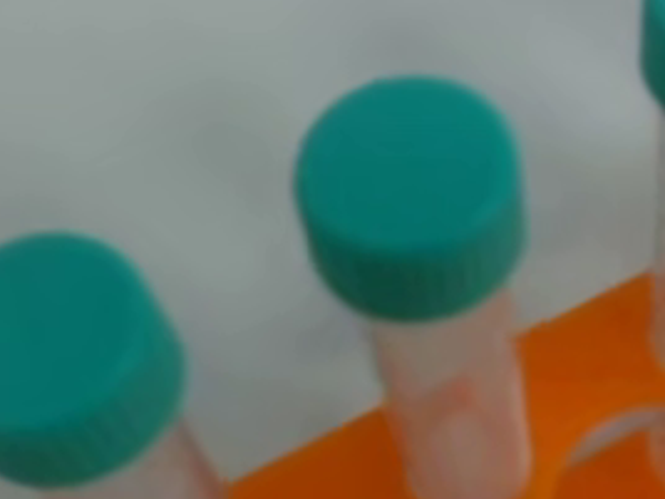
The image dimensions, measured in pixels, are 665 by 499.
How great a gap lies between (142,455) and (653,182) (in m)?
0.164

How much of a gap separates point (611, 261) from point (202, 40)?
0.316ft

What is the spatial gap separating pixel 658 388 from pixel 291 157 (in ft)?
0.391

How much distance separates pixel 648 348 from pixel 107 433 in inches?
3.27

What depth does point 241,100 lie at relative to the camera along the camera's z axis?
29.6 centimetres

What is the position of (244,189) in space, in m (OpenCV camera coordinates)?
(-0.017, -0.011, 0.284)

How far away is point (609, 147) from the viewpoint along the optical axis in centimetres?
27.9

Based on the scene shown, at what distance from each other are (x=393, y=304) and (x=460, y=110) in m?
0.018

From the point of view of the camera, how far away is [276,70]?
0.299 metres

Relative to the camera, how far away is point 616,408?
18.2 centimetres

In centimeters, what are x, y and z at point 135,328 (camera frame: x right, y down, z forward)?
(-1.7, 0.7, 12.8)

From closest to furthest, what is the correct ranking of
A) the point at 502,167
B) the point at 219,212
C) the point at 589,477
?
the point at 502,167 < the point at 589,477 < the point at 219,212

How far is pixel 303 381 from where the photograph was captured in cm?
26.0

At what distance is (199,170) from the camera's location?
0.945ft

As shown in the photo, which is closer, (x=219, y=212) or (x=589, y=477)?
(x=589, y=477)

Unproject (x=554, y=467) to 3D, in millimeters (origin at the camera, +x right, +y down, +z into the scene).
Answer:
(27, 26, 179)

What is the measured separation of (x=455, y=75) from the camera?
0.293 metres

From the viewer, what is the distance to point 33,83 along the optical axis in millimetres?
304

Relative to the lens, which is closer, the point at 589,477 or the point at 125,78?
the point at 589,477

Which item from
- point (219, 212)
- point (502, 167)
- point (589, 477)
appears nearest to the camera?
point (502, 167)

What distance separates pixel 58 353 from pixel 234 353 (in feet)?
0.451

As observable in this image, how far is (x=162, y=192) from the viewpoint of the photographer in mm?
287
